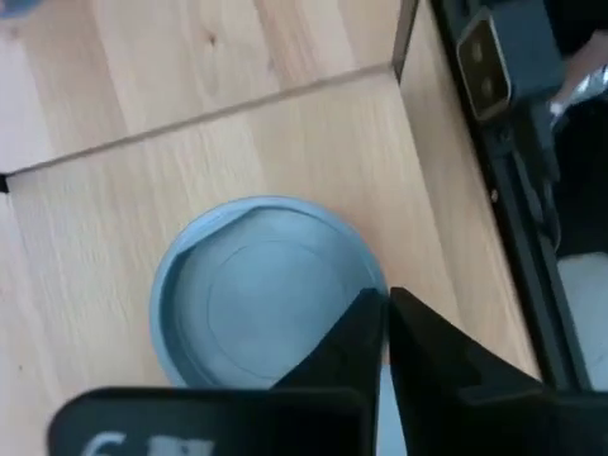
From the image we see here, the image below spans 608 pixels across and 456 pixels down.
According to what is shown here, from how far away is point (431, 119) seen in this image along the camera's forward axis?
233mm

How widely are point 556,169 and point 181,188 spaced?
17.8 centimetres

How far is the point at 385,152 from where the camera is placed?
18.7cm

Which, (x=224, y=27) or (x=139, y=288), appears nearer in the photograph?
(x=139, y=288)

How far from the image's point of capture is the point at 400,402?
0.086 meters

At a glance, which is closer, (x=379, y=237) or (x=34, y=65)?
(x=379, y=237)

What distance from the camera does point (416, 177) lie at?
18.5cm

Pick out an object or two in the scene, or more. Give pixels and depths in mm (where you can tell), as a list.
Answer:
- light-wood shelf [251, 152]: 197 mm
- pale-blue-topped can [251, 310]

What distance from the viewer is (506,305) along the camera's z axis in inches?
8.96

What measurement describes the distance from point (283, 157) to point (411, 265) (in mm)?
78

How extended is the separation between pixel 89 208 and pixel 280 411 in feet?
0.661

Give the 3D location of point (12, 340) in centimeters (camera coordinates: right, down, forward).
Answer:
(-17.5, 6.8, 26.3)

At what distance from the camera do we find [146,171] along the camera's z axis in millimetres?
204

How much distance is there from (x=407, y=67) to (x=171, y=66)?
0.138 meters

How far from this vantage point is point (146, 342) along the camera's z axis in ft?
0.668

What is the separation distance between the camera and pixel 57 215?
0.210 m

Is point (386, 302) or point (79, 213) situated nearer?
point (386, 302)

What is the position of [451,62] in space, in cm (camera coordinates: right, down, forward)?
(8.7, -9.7, 23.4)
